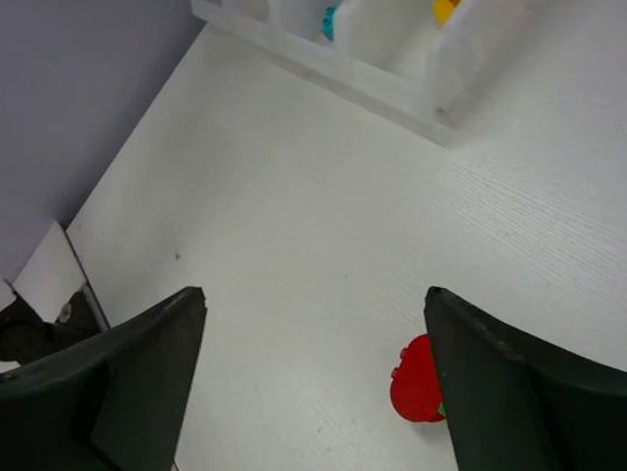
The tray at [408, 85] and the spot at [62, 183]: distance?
0.624 m
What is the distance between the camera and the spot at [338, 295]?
0.415 m
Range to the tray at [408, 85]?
0.392 m
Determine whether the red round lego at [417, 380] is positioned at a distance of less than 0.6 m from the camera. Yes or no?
yes
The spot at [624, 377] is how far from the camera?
0.074 m
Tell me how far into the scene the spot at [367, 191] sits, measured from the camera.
0.436 m
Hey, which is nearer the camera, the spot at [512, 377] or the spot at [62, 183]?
the spot at [512, 377]
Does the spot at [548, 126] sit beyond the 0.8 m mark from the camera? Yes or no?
no
